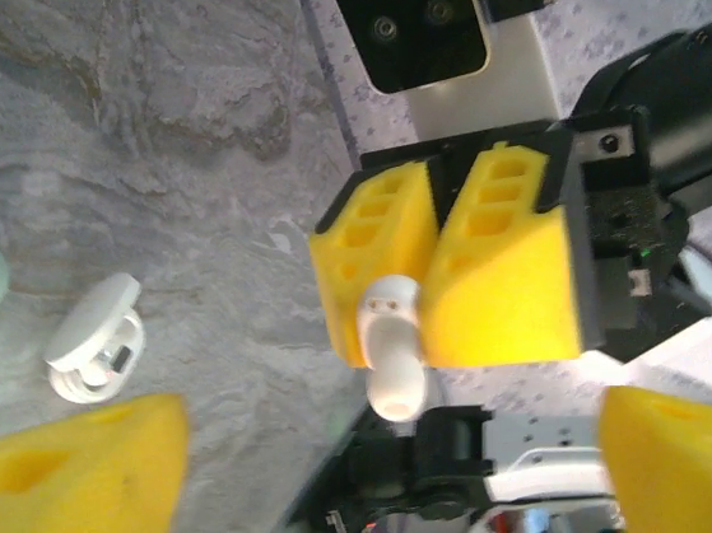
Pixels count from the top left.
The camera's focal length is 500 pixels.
Fingertips to the charging case at <93, 351>: how far? Give it in mm. Number only.
Answer: 207
